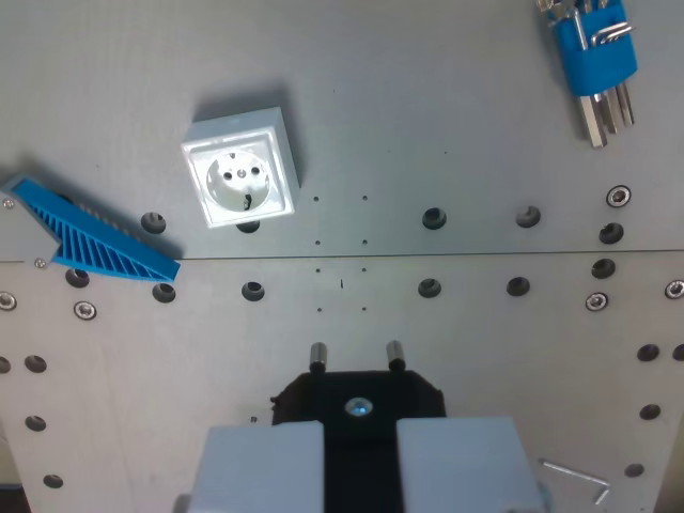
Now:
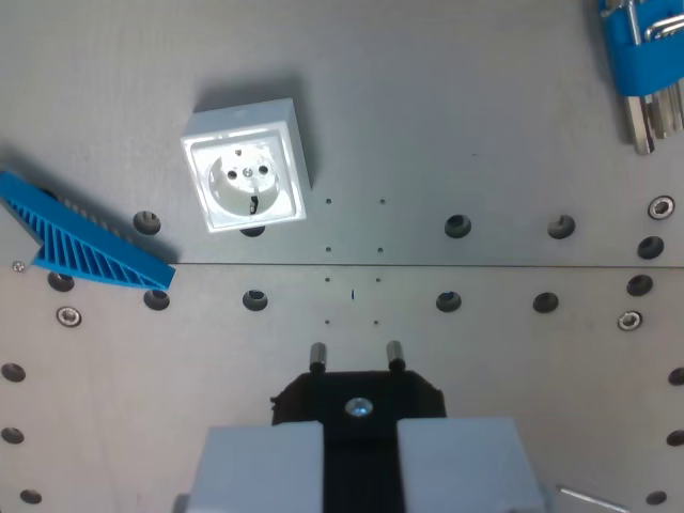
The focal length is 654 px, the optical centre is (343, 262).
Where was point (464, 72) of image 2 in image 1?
[432, 79]
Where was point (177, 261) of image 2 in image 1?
[182, 257]
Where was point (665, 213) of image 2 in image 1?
[622, 201]
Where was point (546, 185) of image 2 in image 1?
[512, 178]
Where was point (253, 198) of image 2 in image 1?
[247, 196]
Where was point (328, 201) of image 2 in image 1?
[316, 198]
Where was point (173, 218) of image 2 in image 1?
[177, 218]
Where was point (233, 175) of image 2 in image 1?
[229, 176]
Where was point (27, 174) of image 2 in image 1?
[45, 182]
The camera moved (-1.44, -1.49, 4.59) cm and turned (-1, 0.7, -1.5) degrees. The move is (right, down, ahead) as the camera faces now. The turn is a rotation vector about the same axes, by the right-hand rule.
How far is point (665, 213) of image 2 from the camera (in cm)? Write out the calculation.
In image 1: (622, 201)
Lens distortion: small
Corrected for the turn = (622, 201) rotated by (1, -0.7, 1.5) degrees = (615, 197)
Disparity in x = 615 - 665 = -50 px
Pixels from centre = 615 - 343 = 272 px
Depth = (focal length * move right - pixels from centre * move ahead) / disparity = (654 * (-1.44) - 272 * 4.59) / (-50) = (-941.76 - 1248.48) / (-50) = -2190.24 / (-50) = 43.8 cm
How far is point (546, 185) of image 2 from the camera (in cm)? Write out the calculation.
In image 1: (512, 178)
Lens distortion: small
Corrected for the turn = (512, 178) rotated by (1, -0.7, 1.5) degrees = (506, 171)
Disparity in x = 506 - 546 = -40 px
Pixels from centre = 506 - 343 = 163 px
Depth = (focal length * move right - pixels from centre * move ahead) / disparity = (654 * (-1.44) - 163 * 4.59) / (-40) = (-941.76 - 748.17) / (-40) = -1689.93 / (-40) = 42.2 cm
